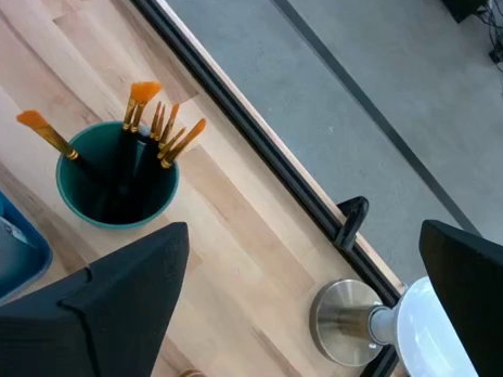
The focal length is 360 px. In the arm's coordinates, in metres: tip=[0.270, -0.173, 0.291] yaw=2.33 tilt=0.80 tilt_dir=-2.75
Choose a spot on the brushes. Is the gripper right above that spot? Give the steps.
Brushes: pixel (157, 126)
Going straight down, the gripper lands at: (190, 295)
Offset right in the image ~ -0.054 m
Offset up in the image ~ 0.120 m
Image right, in the arm's axes = (cos(yaw), sin(yaw)) = (cos(2.33), sin(2.33)) = (-0.688, 0.725)
Image up, in the arm's axes = (-sin(yaw), cos(yaw)) = (-0.725, -0.688)
Move = offset right * image right + offset up * image up = -0.054 * (-0.688, 0.725) + 0.120 * (-0.725, -0.688) = (-0.050, -0.122) m
Goal = tip + move = (0.270, -0.173) + (-0.050, -0.122) = (0.220, -0.295) m
Distance to move = sqrt((-0.050)**2 + (-0.122)**2) = 0.132 m
Lined up (within 0.02 m)? 0.132 >= 0.02, so no
